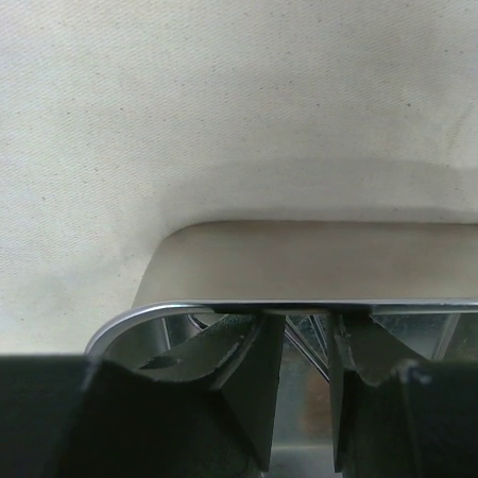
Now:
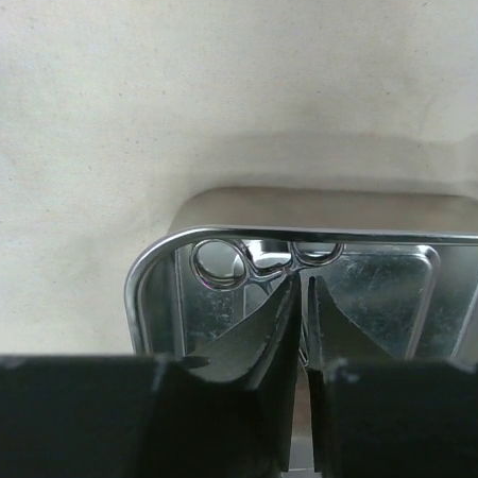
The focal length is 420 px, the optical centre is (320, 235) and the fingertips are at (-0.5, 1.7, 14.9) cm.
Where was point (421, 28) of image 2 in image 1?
[454, 19]
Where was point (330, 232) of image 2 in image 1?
[336, 302]
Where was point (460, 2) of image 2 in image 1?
out of view
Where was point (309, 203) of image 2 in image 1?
[308, 245]
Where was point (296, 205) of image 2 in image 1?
[292, 249]
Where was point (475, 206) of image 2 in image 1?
out of view
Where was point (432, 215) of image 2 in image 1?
[461, 256]
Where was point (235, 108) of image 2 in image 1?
[211, 128]
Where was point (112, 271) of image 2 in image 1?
[86, 306]
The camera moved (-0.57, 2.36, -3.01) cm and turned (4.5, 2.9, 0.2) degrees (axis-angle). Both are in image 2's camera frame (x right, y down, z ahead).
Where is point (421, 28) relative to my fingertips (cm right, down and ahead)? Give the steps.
Same point in image 1: (454, 19)
Lens distortion: small
Corrected for the turn = (454, 19) rotated by (-4.5, -2.9, -0.2) degrees = (426, 61)
Disparity in y = 61 - 28 = 33 px
Pixels from centre = 61 - 235 = -174 px
Depth = (focal length * move down - pixels from centre * move ahead) / disparity = (420 * 2.36 - (-174) * (-3.01)) / 33 = (991.2 - 523.74) / 33 = 467.46 / 33 = 14.2 cm
Right of the camera = (x - centre x) * depth / focal length = (421 - 320) * 14.2 / 420 = 3.4 cm
Down from the camera = (y - centre y) * depth / focal length = (28 - 235) * 14.2 / 420 = -7.0 cm
From the fingertips = (right, down, depth) - fingertips = (3.4, -7.0, 14.2) - (-0.5, 1.7, 14.9) = (3.9, -8.7, -0.7) cm
Between the fingers? no
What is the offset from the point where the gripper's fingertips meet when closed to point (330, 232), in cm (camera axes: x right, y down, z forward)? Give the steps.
Same point in image 1: (336, 302)
Lens distortion: small
Corrected for the turn = (336, 302) rotated by (-4.5, -2.9, -0.2) degrees = (315, 336)
Disparity in y = 336 - 232 = 104 px
Pixels from centre = 336 - 235 = 101 px
Depth = (focal length * move down - pixels from centre * move ahead) / disparity = (420 * 2.36 - 101 * (-3.01)) / 104 = (991.2 - (-304.01)) / 104 = 1295.21 / 104 = 12.5 cm
Right of the camera = (x - centre x) * depth / focal length = (330 - 320) * 12.5 / 420 = 0.3 cm
Down from the camera = (y - centre y) * depth / focal length = (232 - 235) * 12.5 / 420 = -0.1 cm
From the fingertips = (right, down, depth) - fingertips = (0.3, -0.1, 12.5) - (-0.5, 1.7, 14.9) = (0.8, -1.8, -2.4) cm
Between the fingers? no
